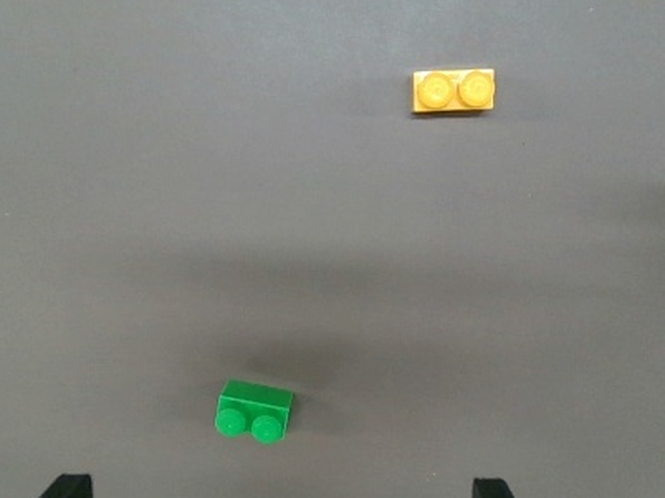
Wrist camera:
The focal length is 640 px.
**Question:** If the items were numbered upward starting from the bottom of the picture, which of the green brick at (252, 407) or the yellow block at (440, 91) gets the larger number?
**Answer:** the yellow block

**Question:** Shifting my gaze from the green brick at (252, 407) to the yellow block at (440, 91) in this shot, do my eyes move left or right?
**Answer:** right

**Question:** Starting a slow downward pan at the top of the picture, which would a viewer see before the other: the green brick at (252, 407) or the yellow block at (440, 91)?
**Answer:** the yellow block

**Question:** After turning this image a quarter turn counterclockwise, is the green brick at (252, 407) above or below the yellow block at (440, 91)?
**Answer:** below

